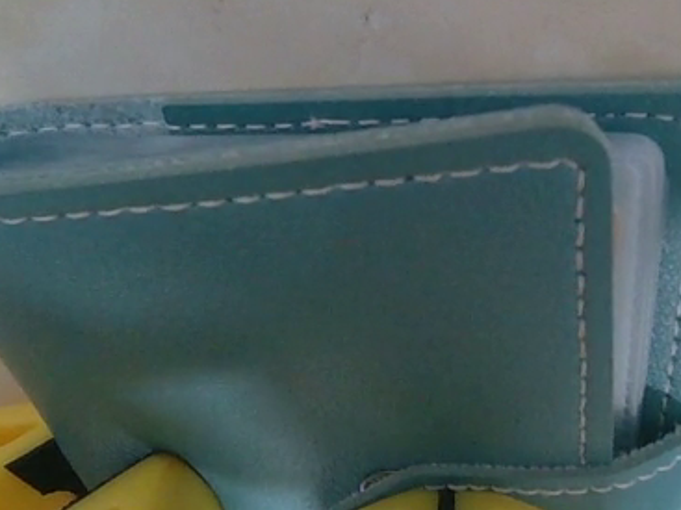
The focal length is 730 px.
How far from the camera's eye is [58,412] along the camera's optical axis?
0.093m

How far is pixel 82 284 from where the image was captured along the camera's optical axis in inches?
2.91

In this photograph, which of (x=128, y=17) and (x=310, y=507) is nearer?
(x=128, y=17)

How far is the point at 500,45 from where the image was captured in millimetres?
69

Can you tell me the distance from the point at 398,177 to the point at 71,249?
1.24 inches

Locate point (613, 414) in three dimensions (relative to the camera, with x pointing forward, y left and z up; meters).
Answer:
(0.077, -0.030, -0.017)

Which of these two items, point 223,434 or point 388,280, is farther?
point 223,434

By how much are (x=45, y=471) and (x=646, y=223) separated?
0.270ft

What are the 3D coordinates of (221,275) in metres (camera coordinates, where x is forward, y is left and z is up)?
(0.070, 0.011, -0.002)

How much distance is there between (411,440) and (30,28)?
59 mm

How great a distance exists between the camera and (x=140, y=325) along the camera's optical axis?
0.252 ft

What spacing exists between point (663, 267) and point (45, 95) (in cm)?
6.9

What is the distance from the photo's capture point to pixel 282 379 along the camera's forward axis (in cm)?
8.0

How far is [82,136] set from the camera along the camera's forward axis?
80mm

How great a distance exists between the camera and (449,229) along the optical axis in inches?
2.47

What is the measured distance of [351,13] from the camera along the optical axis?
0.070 metres

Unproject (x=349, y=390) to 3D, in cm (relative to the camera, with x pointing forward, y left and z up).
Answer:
(7.9, -0.1, -1.5)

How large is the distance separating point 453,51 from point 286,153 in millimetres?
21

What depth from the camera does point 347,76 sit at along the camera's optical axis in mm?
74

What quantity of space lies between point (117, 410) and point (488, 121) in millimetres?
57

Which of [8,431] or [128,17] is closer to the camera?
[128,17]
